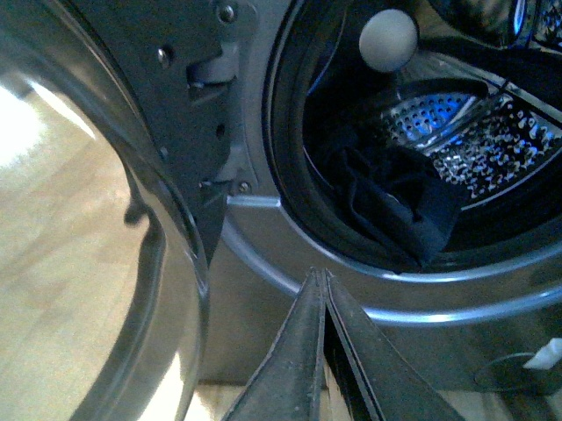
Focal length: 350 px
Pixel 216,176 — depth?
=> 29.0 cm
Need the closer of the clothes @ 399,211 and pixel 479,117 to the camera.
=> The clothes @ 399,211
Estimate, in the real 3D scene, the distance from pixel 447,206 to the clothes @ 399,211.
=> 8.1 cm
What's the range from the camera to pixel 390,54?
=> 63.7 cm
